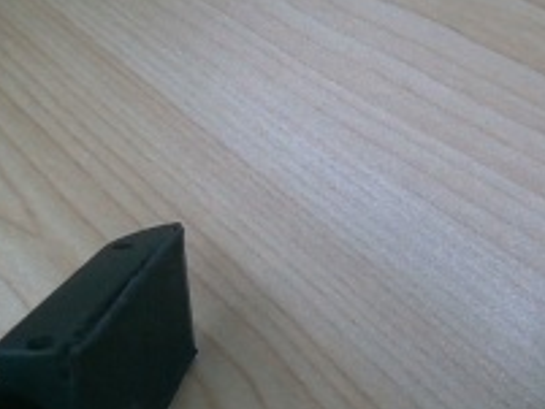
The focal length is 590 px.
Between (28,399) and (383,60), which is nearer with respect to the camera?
(28,399)

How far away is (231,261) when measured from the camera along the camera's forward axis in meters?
0.15

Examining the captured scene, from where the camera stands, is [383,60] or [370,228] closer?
[370,228]

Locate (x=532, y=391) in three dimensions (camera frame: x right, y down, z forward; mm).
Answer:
(55, 40, 118)

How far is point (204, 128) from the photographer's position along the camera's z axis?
16.9 centimetres

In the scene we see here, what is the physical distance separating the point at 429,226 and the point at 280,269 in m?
0.04

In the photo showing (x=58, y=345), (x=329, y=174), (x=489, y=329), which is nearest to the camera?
(x=58, y=345)

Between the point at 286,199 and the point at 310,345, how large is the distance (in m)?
0.04

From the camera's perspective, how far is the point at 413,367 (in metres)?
0.13

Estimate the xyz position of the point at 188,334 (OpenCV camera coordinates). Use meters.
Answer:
(-0.014, 0.023, 0.107)

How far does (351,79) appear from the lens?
6.68 inches

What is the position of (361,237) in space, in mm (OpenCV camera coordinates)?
(22, 8, 144)

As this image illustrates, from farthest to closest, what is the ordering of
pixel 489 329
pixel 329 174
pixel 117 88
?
pixel 117 88, pixel 329 174, pixel 489 329

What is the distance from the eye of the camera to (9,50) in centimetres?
19.7

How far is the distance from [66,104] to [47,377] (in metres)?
0.13

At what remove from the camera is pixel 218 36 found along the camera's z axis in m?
0.19

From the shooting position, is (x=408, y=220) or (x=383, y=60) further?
(x=383, y=60)

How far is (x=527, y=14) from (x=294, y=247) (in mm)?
104

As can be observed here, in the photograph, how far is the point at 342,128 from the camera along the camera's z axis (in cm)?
16.1

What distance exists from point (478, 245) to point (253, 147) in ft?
0.21

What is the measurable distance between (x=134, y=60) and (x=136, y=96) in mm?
14

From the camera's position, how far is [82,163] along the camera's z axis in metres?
0.17

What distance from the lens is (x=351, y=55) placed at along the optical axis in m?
0.17
